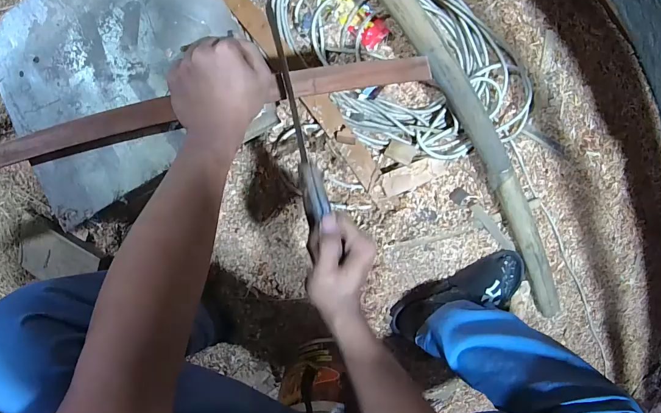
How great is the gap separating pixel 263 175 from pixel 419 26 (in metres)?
0.339

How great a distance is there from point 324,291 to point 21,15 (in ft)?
1.695

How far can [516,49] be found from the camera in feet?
1.802

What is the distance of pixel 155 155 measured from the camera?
393 millimetres

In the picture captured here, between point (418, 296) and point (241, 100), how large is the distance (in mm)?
483

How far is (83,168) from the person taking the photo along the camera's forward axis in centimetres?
37.3

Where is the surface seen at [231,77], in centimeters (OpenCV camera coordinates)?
(-9.3, -12.5, 33.8)

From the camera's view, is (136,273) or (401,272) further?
(401,272)

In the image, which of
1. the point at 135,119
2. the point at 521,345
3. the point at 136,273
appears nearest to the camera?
the point at 136,273

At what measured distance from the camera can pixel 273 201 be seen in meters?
0.623

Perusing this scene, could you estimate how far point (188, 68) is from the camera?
0.334 meters

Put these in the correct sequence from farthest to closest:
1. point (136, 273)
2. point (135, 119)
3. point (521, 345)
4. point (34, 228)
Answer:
point (34, 228) > point (521, 345) > point (135, 119) > point (136, 273)

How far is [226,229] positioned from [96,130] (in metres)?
0.309

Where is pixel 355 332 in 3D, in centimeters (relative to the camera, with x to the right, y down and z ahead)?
(3.0, 13.7, 39.3)

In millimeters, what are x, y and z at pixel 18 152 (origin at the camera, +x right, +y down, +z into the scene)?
(-371, -64, 333)

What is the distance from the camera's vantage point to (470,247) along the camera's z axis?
2.194 feet

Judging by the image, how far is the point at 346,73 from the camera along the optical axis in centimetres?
41.8

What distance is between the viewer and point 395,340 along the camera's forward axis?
0.687m

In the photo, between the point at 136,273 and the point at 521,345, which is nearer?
the point at 136,273

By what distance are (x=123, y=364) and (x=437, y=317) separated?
0.512 meters

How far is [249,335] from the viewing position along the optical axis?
2.156ft

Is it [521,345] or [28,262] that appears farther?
[28,262]

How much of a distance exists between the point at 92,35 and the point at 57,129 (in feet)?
0.408
